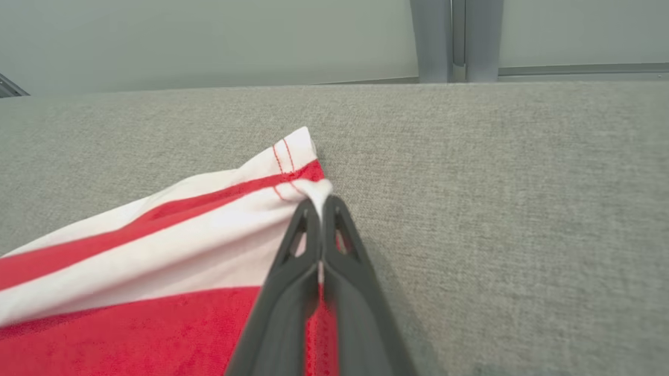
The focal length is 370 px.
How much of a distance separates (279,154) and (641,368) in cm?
14.1

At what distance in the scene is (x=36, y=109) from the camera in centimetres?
27.6

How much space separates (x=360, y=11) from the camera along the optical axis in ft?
1.518

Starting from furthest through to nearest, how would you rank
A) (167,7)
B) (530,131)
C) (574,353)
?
(167,7) → (530,131) → (574,353)

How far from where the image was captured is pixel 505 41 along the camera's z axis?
0.477 meters

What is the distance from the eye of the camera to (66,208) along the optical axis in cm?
19.6

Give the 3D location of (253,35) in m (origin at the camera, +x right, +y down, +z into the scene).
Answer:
(-0.118, -0.223, 0.521)

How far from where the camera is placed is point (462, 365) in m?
0.107

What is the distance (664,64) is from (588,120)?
447 millimetres

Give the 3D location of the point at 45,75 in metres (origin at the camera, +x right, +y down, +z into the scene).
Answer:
(-0.598, -0.233, 0.697)

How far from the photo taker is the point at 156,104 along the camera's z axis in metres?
0.236

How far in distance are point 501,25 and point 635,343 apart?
1.441 ft

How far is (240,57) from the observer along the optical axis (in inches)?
21.96

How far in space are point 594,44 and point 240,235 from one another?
50.7 centimetres

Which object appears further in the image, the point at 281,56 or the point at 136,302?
the point at 281,56

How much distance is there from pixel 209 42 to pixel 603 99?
0.527 meters

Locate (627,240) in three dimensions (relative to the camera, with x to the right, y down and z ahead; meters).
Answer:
(0.088, 0.016, 0.115)

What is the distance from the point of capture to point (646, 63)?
1.509 feet

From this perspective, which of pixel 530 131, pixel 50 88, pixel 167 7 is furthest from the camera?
pixel 50 88

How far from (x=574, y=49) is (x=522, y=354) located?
489mm

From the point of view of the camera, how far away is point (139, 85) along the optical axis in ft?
2.147

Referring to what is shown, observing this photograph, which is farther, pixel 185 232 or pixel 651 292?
pixel 185 232
